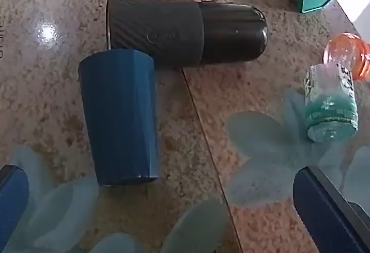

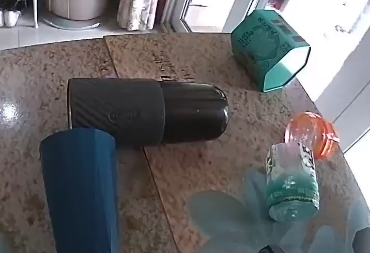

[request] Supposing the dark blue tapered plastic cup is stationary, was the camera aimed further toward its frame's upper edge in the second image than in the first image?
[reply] Yes.
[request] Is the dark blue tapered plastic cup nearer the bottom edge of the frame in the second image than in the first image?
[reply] Yes.
